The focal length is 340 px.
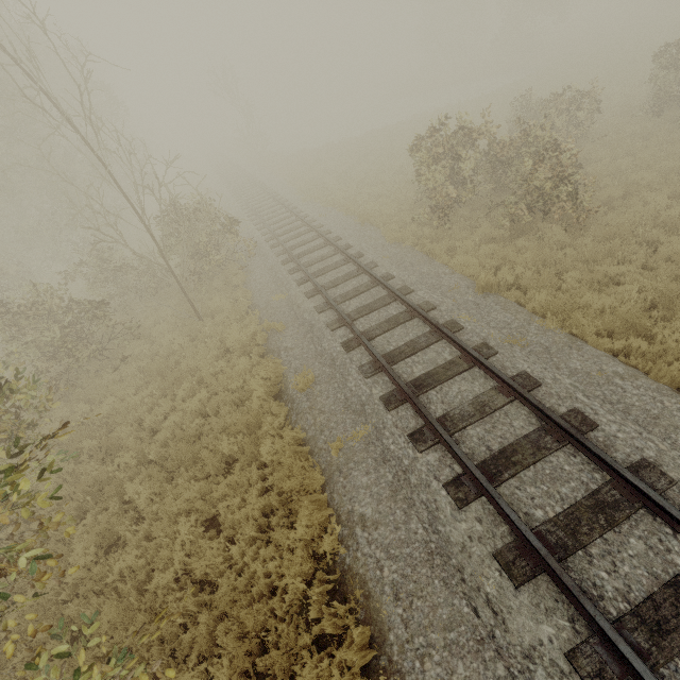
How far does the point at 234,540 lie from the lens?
611cm

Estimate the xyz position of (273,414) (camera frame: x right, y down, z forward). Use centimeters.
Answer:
(-157, 177, 804)

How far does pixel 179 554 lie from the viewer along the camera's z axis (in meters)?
5.76

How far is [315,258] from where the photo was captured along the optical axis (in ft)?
40.8

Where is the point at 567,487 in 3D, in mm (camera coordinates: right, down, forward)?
(3121, 2015, 4656)

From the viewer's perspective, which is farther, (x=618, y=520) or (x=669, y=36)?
(x=669, y=36)

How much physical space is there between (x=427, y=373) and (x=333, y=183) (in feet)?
58.4

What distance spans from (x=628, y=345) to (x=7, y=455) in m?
9.72

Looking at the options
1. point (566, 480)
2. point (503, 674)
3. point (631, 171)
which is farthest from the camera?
point (631, 171)

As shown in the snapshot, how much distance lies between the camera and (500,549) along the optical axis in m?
4.28

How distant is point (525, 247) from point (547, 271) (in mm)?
1219

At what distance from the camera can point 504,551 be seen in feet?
14.0

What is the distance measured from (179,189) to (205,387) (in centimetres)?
3338

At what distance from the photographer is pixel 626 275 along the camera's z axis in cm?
801

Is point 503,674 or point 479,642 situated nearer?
point 503,674

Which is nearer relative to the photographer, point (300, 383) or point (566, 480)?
point (566, 480)

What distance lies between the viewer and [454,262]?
10.4m

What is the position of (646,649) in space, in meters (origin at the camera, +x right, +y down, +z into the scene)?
(3.02, 3.05, 3.35)

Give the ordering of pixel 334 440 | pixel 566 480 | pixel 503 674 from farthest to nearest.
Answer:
pixel 334 440 > pixel 566 480 > pixel 503 674

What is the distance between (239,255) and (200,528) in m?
11.2

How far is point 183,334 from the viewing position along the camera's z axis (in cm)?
1159
